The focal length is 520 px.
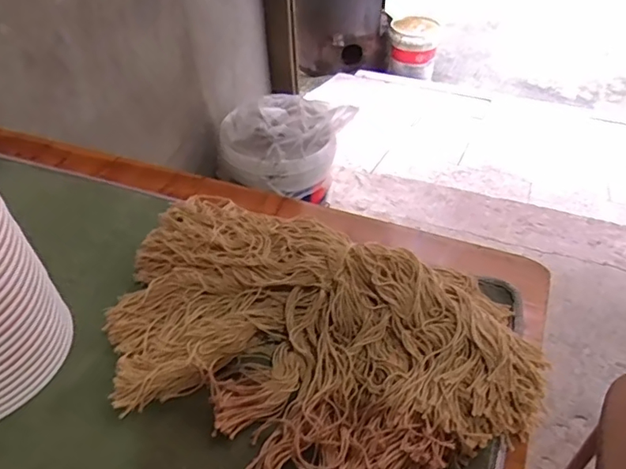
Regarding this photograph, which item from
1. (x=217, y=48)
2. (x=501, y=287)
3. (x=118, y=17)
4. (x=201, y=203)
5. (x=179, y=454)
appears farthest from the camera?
(x=217, y=48)

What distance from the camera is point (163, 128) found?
1255 millimetres

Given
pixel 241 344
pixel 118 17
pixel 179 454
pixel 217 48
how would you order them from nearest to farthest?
pixel 179 454
pixel 241 344
pixel 118 17
pixel 217 48

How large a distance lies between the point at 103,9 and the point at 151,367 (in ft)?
2.756

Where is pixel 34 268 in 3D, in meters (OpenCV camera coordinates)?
(-0.242, 0.031, 0.457)

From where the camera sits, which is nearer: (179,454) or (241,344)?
(179,454)

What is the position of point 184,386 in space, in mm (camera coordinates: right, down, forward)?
(-109, 130, 433)

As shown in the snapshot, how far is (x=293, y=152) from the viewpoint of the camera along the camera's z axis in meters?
1.294

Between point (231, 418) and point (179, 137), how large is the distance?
1.023 metres

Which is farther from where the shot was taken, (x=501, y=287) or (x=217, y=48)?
(x=217, y=48)

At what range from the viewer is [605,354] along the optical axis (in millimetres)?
1253

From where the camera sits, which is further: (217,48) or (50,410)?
(217,48)

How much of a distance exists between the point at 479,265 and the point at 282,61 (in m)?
1.267

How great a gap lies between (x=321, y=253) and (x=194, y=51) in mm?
1025

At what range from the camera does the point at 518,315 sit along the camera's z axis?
1.598 feet

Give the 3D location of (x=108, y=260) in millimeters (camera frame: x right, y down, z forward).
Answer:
(-216, 29, 555)

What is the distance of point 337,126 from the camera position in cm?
133.7

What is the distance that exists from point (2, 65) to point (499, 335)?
0.866 meters

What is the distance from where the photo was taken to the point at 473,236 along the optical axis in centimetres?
161.1

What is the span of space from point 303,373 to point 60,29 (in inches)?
32.53

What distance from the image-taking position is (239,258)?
1.549ft

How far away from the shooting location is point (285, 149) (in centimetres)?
128.4

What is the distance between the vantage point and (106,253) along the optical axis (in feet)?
1.844
